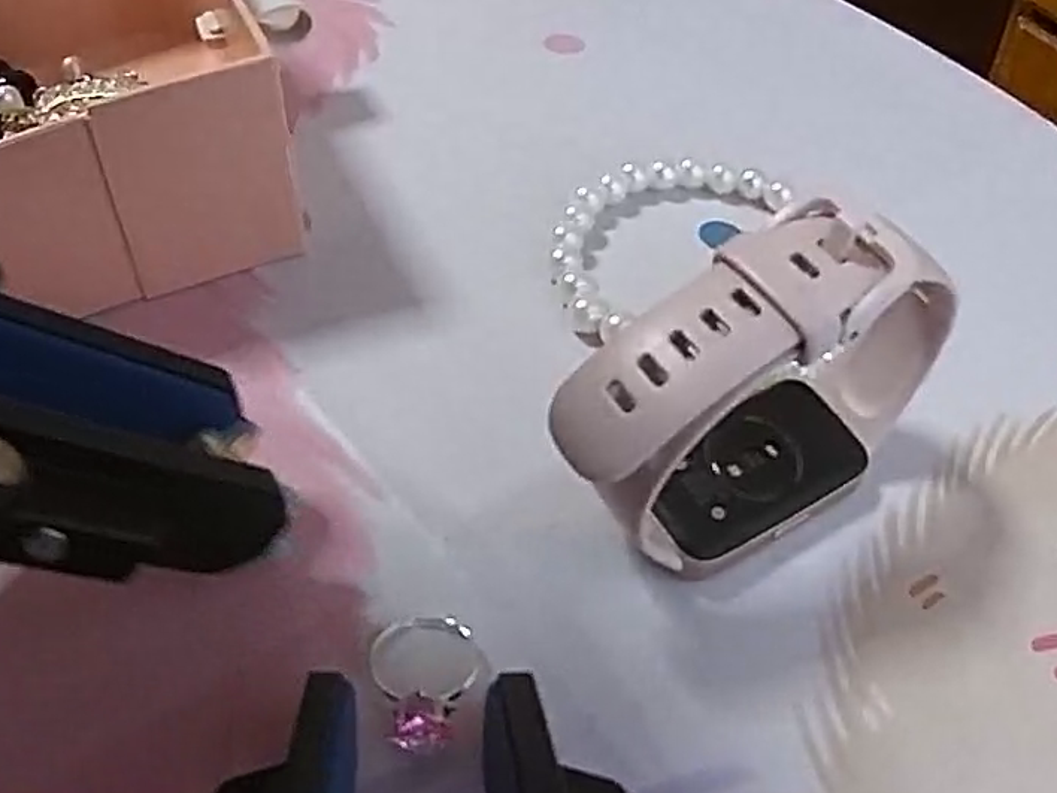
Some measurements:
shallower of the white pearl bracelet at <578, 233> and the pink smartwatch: The pink smartwatch
